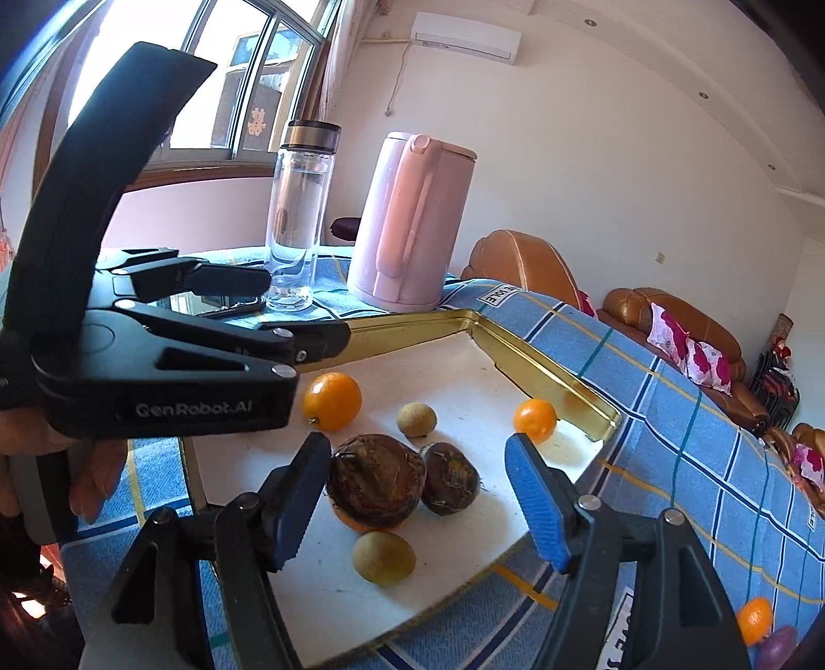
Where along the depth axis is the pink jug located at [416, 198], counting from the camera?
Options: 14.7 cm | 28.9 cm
28.9 cm
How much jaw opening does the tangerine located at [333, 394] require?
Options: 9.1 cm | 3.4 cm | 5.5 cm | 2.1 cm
3.4 cm
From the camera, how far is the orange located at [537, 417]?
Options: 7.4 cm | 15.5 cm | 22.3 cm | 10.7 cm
22.3 cm
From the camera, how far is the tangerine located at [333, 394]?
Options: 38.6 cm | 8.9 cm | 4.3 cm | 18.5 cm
18.5 cm
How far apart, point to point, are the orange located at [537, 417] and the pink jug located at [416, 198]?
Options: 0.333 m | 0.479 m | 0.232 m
0.232 m
